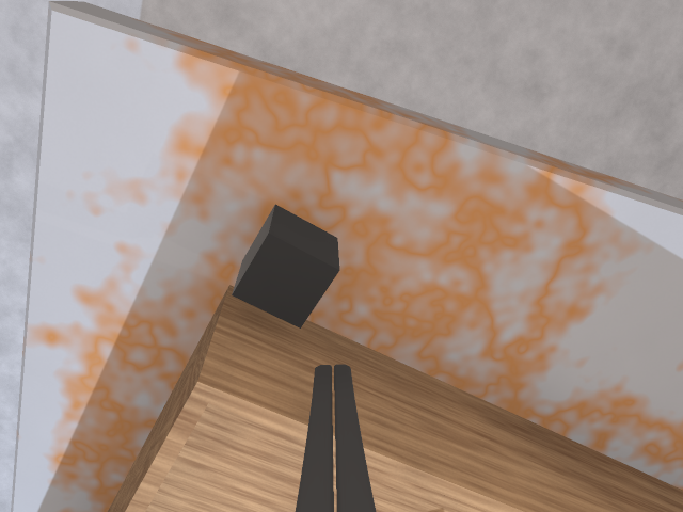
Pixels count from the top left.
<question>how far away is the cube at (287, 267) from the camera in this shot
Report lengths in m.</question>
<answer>0.172 m</answer>
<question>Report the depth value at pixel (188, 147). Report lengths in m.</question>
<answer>0.181 m</answer>
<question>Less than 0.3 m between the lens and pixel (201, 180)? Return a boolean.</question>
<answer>true</answer>
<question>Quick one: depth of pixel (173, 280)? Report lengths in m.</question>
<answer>0.203 m</answer>
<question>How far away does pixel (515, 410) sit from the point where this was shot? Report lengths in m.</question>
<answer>0.238 m</answer>
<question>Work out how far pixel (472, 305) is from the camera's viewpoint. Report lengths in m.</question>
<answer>0.213 m</answer>
